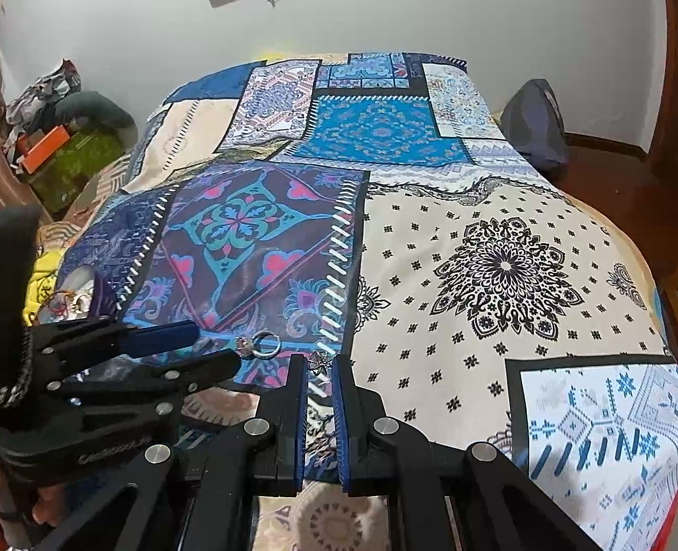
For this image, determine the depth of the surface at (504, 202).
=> About 0.216 m.
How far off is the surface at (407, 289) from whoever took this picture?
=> About 0.213 m.
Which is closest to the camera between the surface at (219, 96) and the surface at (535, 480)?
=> The surface at (535, 480).
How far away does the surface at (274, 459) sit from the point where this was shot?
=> About 0.068 m.
